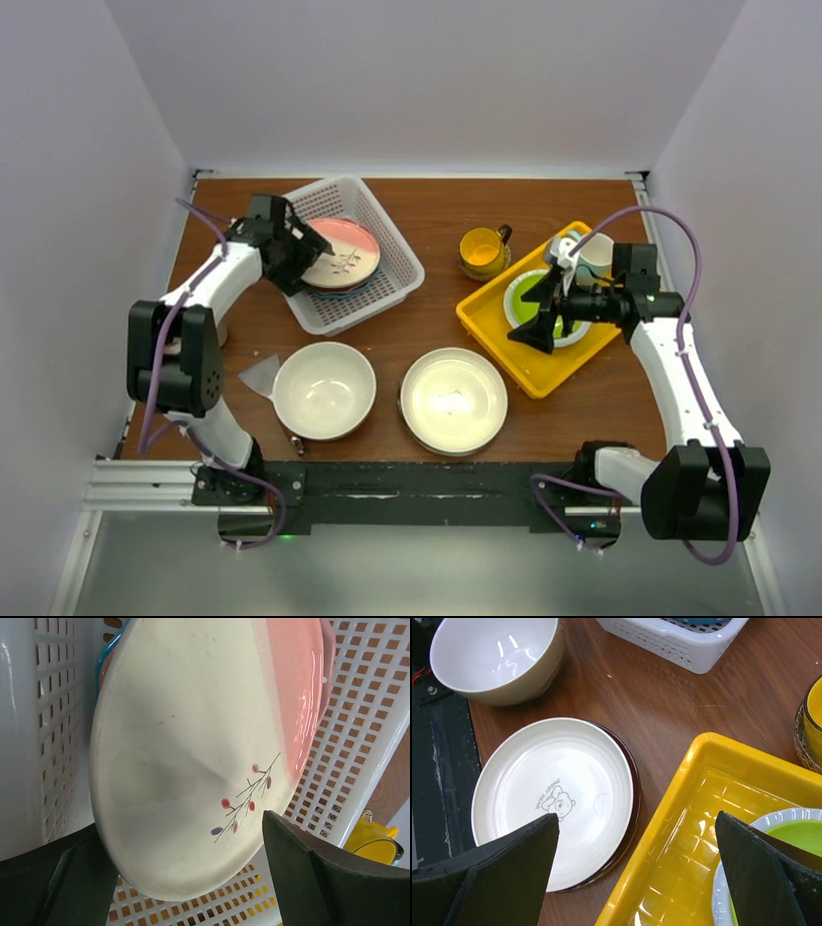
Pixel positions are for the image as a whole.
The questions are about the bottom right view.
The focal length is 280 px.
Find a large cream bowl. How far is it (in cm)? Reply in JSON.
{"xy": [494, 653], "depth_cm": 41.7}
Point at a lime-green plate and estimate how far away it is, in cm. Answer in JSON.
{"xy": [810, 845], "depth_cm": 26.2}
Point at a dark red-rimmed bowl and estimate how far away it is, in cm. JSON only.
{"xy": [636, 797], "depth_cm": 29.6}
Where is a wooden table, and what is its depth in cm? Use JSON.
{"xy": [640, 703], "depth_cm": 39.0}
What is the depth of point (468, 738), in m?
0.423
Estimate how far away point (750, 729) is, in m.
0.350
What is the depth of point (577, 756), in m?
0.341
